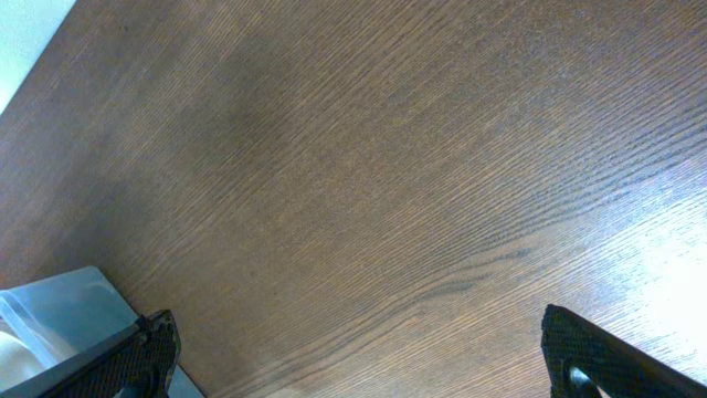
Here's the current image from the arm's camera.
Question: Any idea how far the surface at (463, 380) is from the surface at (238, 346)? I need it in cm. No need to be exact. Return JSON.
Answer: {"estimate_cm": 22}

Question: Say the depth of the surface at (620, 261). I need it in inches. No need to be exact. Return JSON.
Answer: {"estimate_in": 10}

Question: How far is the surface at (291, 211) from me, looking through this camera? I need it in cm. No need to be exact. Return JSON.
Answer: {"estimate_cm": 32}

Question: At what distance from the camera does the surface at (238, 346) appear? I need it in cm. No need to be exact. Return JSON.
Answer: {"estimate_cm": 36}

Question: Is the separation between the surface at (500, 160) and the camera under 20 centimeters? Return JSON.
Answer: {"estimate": false}

